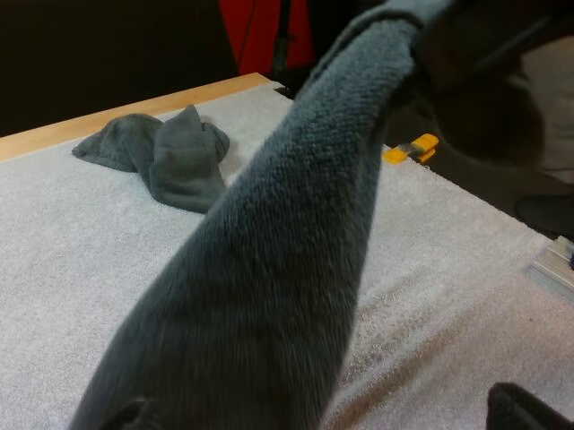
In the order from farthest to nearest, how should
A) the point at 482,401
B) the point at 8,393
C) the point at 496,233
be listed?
1. the point at 496,233
2. the point at 482,401
3. the point at 8,393

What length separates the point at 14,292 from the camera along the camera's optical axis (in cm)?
38.2

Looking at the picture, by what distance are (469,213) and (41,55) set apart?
2.339 feet

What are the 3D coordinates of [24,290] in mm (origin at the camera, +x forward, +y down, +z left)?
(385, 46, 191)

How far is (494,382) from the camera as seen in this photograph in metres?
0.49

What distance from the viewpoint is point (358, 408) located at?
1.481 ft

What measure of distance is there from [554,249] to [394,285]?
0.20 metres

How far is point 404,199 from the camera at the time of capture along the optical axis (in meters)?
0.72

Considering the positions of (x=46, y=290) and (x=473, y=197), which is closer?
(x=46, y=290)

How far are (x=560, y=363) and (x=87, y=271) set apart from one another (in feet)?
1.42

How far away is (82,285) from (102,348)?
0.178 feet

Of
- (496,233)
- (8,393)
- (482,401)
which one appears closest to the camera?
(8,393)

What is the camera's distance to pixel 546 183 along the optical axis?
1.12 meters

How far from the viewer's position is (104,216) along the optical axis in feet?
1.53

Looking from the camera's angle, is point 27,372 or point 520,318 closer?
point 27,372

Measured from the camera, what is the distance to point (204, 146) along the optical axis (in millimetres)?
651

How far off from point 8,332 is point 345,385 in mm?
263

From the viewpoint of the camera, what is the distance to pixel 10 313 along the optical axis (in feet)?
1.21

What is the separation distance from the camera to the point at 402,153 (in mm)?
818

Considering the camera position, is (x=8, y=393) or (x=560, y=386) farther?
(x=560, y=386)

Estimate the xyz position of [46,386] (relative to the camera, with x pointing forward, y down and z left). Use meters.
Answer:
(0.344, 0.101, 0.158)

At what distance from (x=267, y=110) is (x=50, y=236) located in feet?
1.65

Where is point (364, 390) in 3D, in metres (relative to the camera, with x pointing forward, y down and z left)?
(0.467, 0.141, -0.056)
